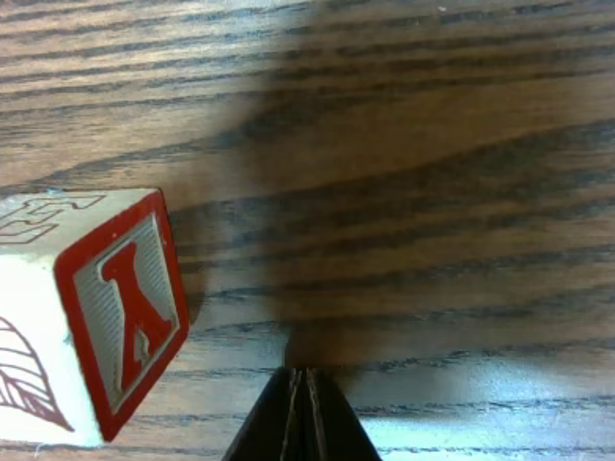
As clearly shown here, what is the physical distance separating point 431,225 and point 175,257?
1.76 inches

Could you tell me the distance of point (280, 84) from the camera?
7.7 cm

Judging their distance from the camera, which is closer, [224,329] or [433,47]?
[433,47]

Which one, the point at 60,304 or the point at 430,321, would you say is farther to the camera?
the point at 430,321

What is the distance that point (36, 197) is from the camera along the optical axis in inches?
3.55

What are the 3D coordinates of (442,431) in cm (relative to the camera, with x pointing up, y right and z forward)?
(-3.6, 2.4, 9.4)

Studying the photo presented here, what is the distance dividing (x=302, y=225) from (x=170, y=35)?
1.44 inches

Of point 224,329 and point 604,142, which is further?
point 224,329

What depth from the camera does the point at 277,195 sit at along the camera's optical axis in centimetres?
8.4

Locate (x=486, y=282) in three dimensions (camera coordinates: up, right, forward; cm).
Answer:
(-0.8, 2.8, 8.2)

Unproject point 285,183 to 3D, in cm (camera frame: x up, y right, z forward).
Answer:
(0.8, -0.4, 8.3)

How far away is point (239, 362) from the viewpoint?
0.321ft

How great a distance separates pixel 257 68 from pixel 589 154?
0.162 feet

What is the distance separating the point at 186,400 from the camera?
10.4 cm

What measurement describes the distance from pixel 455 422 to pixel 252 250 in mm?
47

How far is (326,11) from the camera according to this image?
0.234 feet

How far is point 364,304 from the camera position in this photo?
0.088 meters

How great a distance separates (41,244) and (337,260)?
4.4 cm

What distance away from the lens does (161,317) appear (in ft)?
0.281

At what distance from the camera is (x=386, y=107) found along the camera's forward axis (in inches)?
2.94

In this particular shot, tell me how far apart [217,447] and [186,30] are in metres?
0.082
